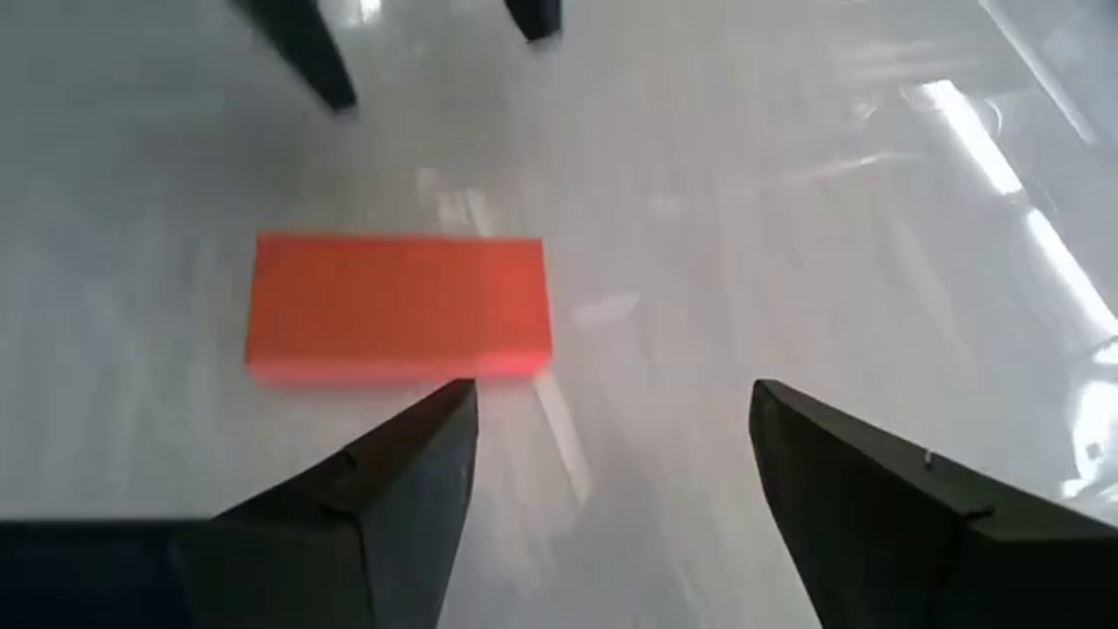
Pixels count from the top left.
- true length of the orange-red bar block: 2.5 inches.
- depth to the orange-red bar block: 4.9 inches.
